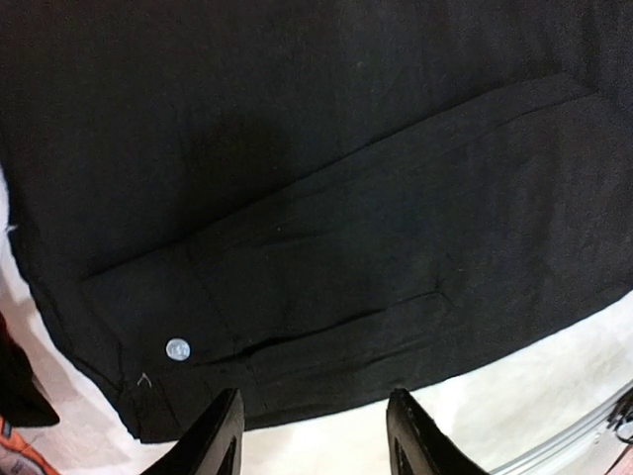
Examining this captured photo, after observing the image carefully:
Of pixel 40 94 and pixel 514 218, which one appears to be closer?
pixel 40 94

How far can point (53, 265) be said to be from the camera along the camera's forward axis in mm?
126

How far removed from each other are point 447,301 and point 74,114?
0.670 feet

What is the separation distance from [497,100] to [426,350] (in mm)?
144

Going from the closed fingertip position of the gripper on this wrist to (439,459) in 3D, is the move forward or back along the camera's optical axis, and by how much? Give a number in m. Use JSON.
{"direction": "back", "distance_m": 0.037}

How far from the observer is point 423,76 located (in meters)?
0.134

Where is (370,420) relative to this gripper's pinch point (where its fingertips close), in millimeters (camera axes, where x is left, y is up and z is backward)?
(-37, -72, -106)

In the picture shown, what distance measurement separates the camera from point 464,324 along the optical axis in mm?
182

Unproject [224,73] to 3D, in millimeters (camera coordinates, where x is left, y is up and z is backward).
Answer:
(35, 63, -120)

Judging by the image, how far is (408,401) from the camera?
0.265ft

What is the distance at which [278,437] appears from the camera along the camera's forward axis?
19.0 cm

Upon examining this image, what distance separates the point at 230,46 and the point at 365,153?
72 mm

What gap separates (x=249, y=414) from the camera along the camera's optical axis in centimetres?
17.2

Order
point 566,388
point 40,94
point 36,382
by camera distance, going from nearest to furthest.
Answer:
point 40,94 < point 36,382 < point 566,388

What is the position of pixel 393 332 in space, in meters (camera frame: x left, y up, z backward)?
(-0.042, -0.053, -0.172)

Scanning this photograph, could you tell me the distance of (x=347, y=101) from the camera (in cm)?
13.2

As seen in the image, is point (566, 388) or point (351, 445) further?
point (566, 388)

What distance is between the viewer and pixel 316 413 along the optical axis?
182mm

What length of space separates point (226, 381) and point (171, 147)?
119 millimetres

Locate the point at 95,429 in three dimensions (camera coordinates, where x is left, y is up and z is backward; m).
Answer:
(0.147, -0.132, -0.167)

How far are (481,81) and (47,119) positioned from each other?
20.0cm

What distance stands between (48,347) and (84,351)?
30 millimetres

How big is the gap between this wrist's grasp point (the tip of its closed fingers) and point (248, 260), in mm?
72

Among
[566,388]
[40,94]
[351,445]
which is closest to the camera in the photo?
[40,94]

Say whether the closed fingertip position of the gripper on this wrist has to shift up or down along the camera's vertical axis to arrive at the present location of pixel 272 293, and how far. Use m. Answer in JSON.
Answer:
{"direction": "up", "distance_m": 0.025}

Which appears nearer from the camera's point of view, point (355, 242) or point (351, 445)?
point (355, 242)

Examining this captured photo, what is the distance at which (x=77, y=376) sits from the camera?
0.502 feet
